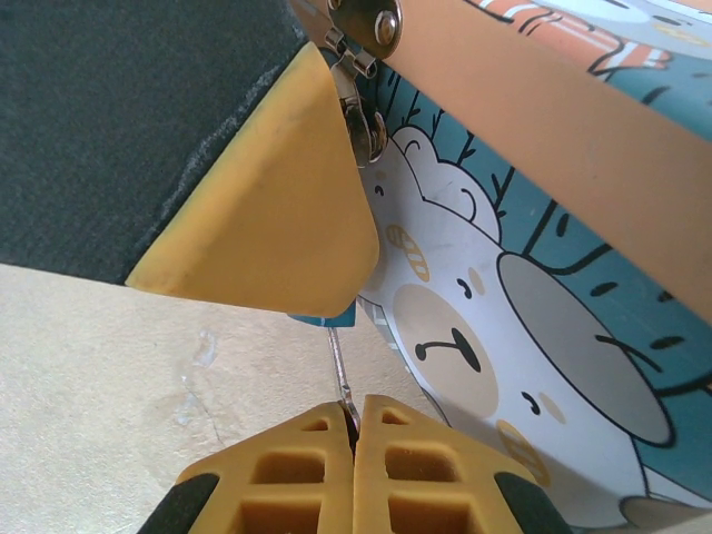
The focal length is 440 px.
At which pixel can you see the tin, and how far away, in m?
(534,323), 0.060 m

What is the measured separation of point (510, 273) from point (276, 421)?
0.388ft

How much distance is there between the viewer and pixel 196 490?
0.06 m

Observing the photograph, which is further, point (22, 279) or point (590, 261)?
point (22, 279)

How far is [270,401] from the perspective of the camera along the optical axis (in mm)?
158

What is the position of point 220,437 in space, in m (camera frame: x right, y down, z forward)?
(-0.047, 0.061, 0.154)

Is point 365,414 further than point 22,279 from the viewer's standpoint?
No

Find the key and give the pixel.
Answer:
[339, 373]

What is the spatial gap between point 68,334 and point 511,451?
0.606ft

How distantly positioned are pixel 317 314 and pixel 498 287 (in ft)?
0.10

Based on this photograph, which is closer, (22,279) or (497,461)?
(497,461)

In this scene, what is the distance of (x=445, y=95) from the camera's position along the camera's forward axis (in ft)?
0.20

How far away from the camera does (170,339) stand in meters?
0.18

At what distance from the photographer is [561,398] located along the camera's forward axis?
2.37 inches

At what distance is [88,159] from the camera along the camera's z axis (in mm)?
44

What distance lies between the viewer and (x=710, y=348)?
4.4 cm

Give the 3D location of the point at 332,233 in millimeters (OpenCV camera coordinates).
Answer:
(-3, -5, 65)

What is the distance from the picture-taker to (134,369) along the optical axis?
0.17 metres

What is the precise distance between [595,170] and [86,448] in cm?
18.5
